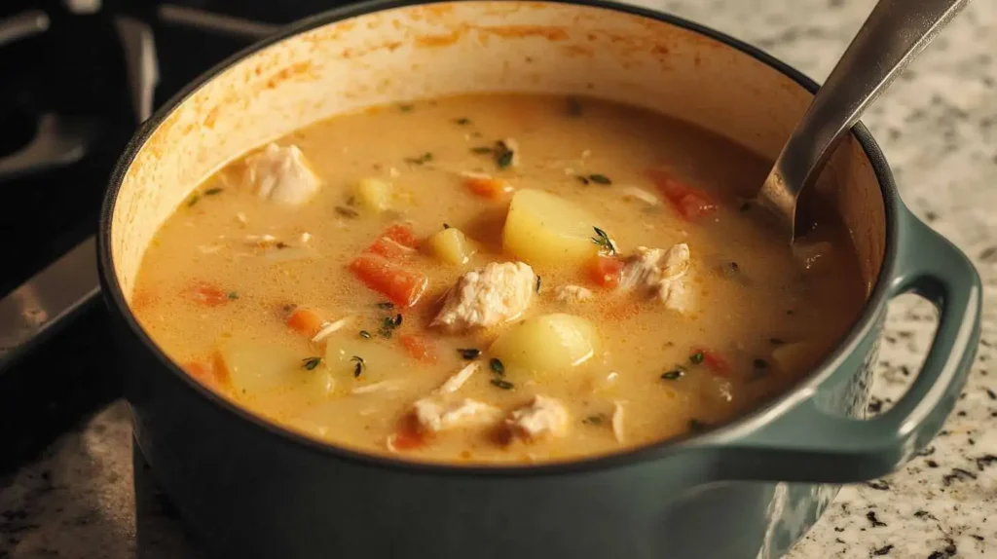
### Which of the potato chunk near (547, 344) or the pot handle near (908, 418) is the shorter distance from the camera?
the pot handle

### Camera distance of the chicken piece near (488, 297)?
around 0.535 metres

### How far are the potato chunk near (547, 344) and the soup near (492, 279) from each other?
around 0.030 metres

